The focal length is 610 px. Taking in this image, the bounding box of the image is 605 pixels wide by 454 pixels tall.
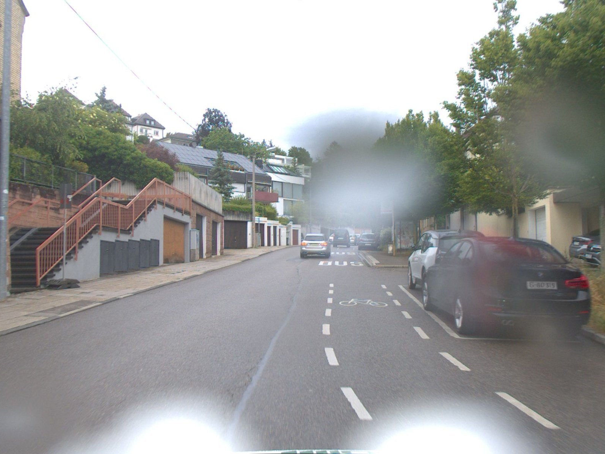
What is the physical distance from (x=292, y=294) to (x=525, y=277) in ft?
22.8

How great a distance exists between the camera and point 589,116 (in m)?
10.2

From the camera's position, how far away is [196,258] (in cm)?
3137

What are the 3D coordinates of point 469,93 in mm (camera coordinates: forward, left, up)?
(17775, -4856, 3693)

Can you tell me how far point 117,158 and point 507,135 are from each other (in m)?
23.9

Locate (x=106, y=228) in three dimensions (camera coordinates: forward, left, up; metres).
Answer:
(22.71, 7.30, -0.05)

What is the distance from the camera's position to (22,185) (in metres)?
20.0

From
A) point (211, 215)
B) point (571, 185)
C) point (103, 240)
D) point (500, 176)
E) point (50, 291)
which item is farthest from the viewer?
point (211, 215)

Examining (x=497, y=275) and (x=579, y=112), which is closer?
(x=497, y=275)

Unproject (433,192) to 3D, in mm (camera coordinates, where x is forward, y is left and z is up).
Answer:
(30864, -6594, 1669)

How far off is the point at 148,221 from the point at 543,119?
667 inches

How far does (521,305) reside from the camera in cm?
853

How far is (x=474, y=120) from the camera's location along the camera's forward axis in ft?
58.8

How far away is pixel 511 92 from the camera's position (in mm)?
11642

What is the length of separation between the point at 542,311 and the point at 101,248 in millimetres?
15019

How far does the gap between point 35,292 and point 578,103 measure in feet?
41.4

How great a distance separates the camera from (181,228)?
30.3 meters

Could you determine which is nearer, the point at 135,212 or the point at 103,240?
the point at 103,240

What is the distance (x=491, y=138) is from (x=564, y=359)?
1092 centimetres

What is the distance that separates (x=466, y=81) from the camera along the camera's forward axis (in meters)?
17.7

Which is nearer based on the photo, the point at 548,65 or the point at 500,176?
the point at 548,65

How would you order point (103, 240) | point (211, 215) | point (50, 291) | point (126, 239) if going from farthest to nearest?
1. point (211, 215)
2. point (126, 239)
3. point (103, 240)
4. point (50, 291)

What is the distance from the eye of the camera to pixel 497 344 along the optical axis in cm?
852
